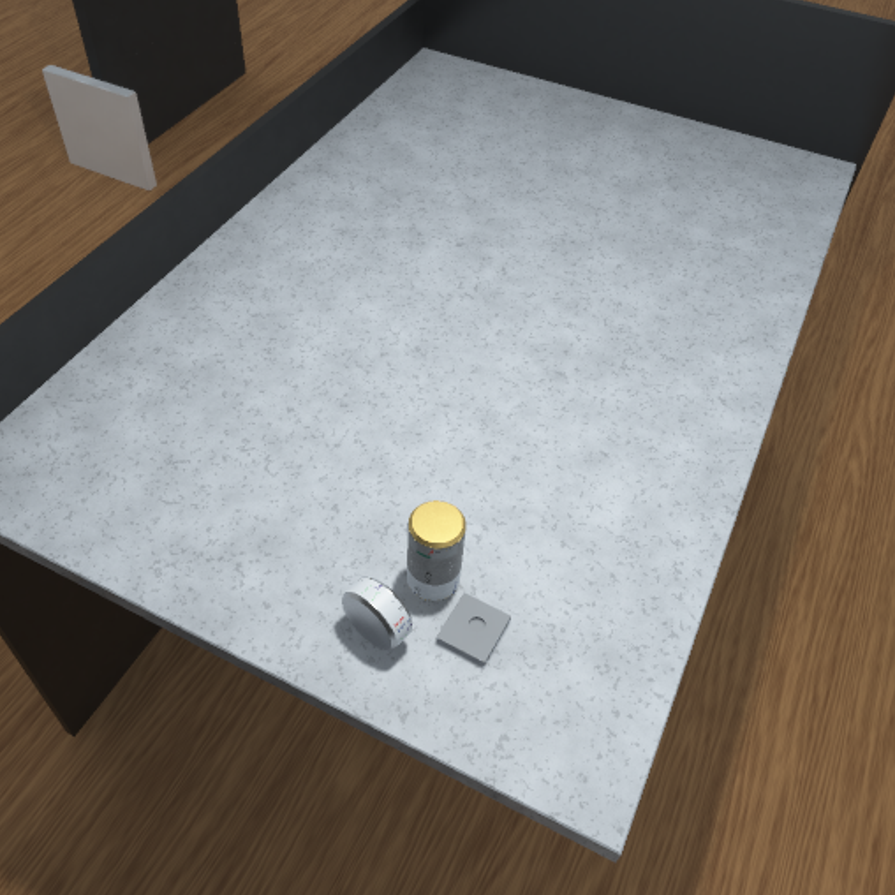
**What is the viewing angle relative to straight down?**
around 41 deg

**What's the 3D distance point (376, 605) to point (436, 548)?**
around 3.6 inches

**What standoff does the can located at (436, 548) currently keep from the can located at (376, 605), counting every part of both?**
around 1.9 inches

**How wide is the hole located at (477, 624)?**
around 0.8 inches

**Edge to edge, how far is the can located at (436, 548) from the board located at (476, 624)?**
around 0.4 inches

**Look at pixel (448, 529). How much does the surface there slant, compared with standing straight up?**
around 89 deg

